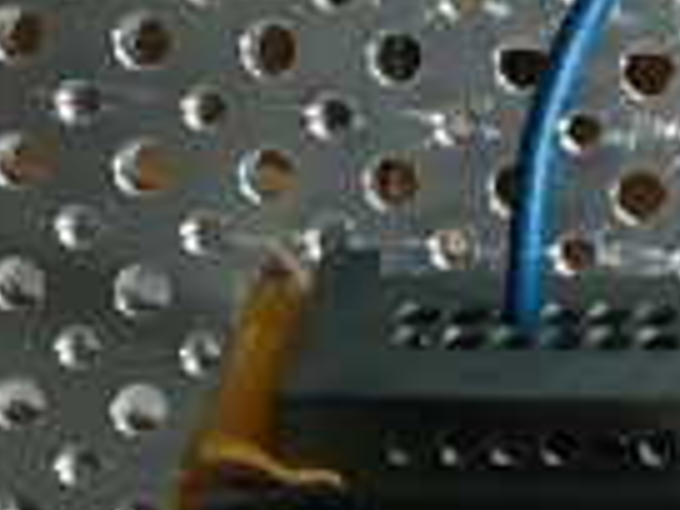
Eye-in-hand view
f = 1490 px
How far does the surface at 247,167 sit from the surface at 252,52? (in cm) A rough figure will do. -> 2 centimeters
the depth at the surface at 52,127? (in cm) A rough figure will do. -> 25 centimeters
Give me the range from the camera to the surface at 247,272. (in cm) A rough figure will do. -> 25 centimeters
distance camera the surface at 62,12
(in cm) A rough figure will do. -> 25 centimeters
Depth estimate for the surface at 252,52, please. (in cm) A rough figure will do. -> 24 centimeters
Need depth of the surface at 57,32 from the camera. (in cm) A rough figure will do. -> 25 centimeters
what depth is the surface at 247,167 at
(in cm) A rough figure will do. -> 25 centimeters
